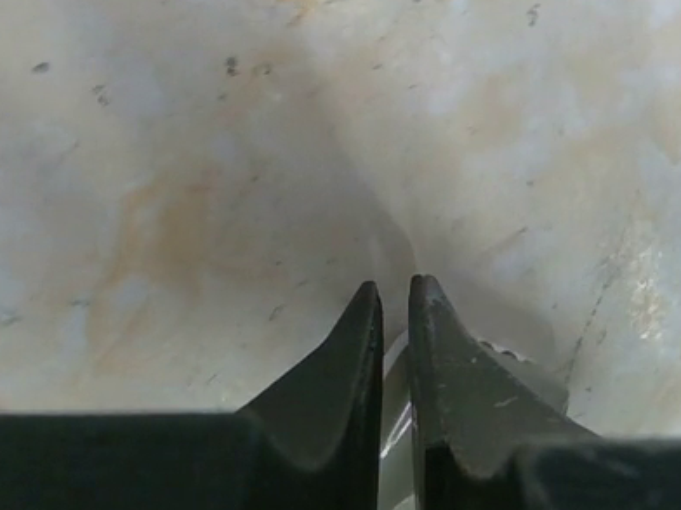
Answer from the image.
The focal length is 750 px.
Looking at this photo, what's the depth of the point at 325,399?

9.0 centimetres

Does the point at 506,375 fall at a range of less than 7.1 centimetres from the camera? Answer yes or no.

no

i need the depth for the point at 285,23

12.2 centimetres

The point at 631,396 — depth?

20.8 centimetres

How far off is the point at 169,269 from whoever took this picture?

13.3 centimetres

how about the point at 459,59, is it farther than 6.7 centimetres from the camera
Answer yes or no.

yes

